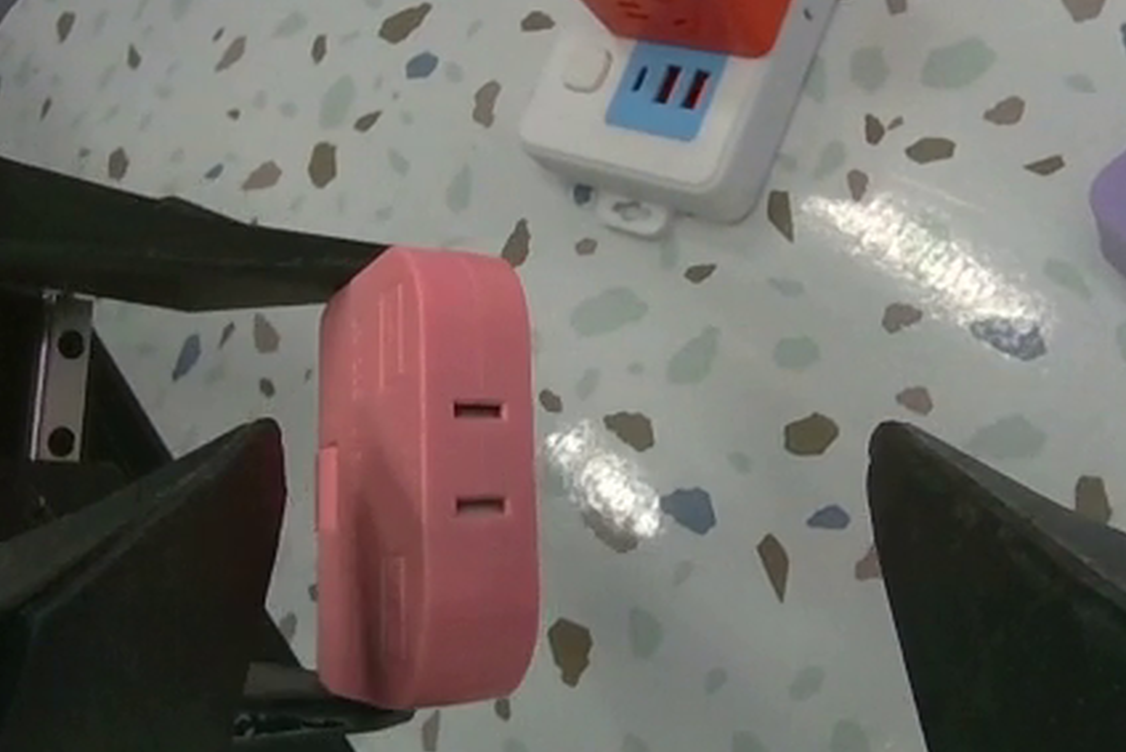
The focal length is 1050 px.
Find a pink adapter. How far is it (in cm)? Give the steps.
Location: (423, 463)
Edges: (427, 251), (427, 705)
Size in pixels = 705 - 251 = 454 px
Actual size ≈ 6.1 cm
Depth = focal length · actual size / size in pixels = 1050 · 6.1 / 454 = 14.1 cm
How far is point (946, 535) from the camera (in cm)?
11.5
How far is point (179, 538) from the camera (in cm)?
11.0
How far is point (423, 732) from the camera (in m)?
0.334
